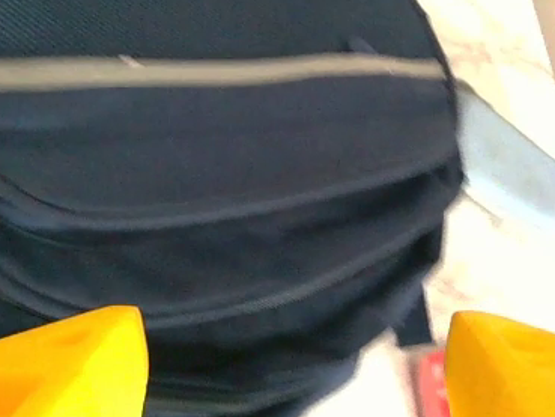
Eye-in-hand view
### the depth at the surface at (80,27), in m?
0.200

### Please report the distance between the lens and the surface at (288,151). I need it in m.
0.232

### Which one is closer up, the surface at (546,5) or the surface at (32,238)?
surface at (32,238)

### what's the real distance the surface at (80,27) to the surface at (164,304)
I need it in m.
0.100

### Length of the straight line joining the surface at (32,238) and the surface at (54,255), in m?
0.009

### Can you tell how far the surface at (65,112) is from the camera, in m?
0.190

